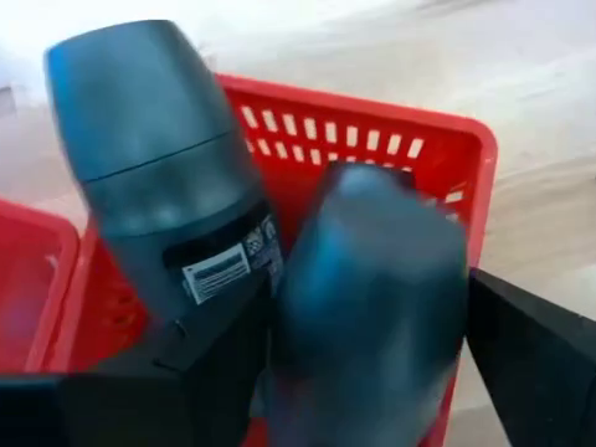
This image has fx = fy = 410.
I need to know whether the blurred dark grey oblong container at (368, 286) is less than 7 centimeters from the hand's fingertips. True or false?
true
